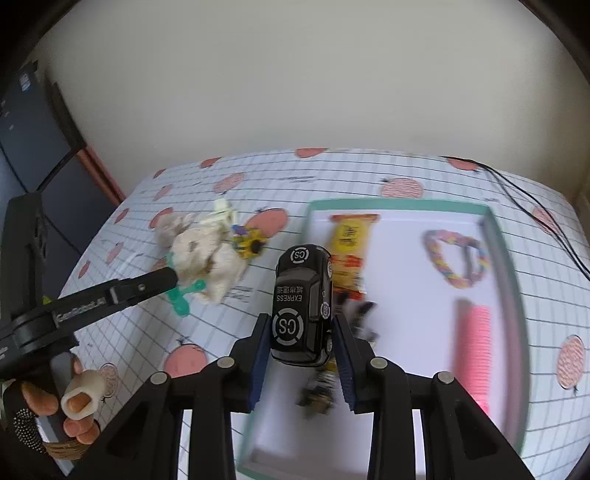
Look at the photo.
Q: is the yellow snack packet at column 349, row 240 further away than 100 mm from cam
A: yes
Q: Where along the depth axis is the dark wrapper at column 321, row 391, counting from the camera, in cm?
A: Approximately 16.3 cm.
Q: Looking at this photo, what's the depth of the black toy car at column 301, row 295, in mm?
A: Looks like 115 mm.
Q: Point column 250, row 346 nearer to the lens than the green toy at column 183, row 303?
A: yes
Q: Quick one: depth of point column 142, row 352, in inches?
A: Close to 9.3 in.
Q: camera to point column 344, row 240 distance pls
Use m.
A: I'd say 0.223 m.
